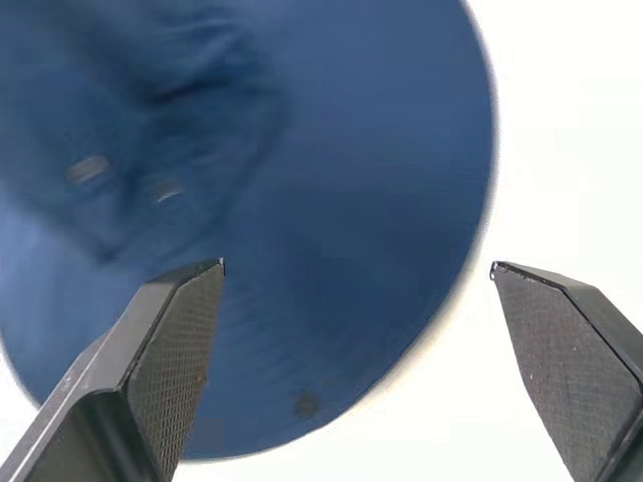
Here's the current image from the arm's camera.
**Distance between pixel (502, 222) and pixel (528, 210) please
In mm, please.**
About 12 mm apart.

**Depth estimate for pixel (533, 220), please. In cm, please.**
Roughly 17.5 cm from the viewpoint.

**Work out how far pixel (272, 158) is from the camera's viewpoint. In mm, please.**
The camera is 200 mm from pixel (272, 158).

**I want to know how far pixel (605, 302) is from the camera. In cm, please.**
It's 7.1 cm away.

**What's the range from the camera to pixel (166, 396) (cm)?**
Looks like 6.8 cm.

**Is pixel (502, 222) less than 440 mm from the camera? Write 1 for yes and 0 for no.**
1

